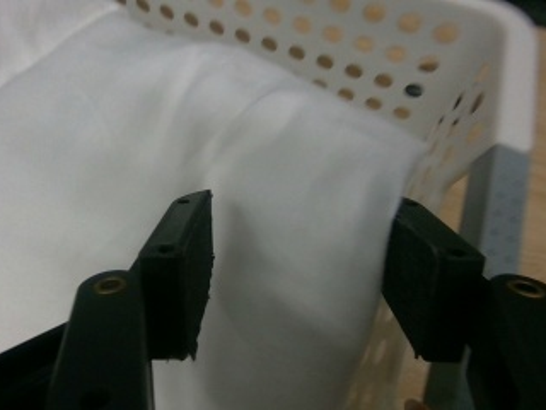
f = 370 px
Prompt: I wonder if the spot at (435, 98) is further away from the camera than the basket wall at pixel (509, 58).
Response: yes

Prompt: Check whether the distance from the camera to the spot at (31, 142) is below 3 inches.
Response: no

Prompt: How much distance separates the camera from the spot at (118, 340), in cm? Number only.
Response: 5.4

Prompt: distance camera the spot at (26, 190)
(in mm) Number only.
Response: 180

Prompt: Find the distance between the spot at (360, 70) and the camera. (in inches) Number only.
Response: 7.2

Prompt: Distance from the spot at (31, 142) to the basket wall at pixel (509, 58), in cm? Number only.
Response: 21.8

